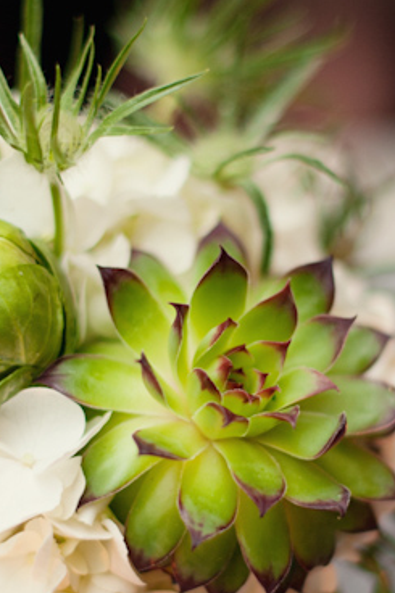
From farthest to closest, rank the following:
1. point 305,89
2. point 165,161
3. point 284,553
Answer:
point 305,89 > point 165,161 > point 284,553

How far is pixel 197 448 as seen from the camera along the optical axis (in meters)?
0.46

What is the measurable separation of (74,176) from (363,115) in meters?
2.64

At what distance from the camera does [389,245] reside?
2.18 metres

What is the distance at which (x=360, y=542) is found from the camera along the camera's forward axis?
51 cm

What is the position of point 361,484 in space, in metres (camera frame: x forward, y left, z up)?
(0.47, -0.06, -0.07)

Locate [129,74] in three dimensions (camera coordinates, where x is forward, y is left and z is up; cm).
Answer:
(251, 13, 43)

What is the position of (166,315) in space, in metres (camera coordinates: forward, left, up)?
(0.49, 0.01, -0.01)

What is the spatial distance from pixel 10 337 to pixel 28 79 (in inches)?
3.7

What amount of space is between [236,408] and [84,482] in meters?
0.06

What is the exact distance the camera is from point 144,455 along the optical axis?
0.45 meters

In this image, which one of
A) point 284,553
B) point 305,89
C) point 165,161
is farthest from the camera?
point 305,89

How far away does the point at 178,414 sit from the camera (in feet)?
1.52

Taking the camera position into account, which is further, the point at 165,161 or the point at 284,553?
the point at 165,161

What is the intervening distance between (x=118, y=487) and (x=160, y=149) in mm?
174

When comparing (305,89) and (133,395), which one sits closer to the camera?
(133,395)

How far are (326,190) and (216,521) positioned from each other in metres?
0.29

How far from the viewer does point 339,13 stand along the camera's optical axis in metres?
3.15

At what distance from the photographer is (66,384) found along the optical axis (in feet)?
1.51

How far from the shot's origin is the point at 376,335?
50cm

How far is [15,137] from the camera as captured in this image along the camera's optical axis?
0.47m

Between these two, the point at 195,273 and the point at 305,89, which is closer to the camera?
the point at 195,273

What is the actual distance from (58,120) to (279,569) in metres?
0.18
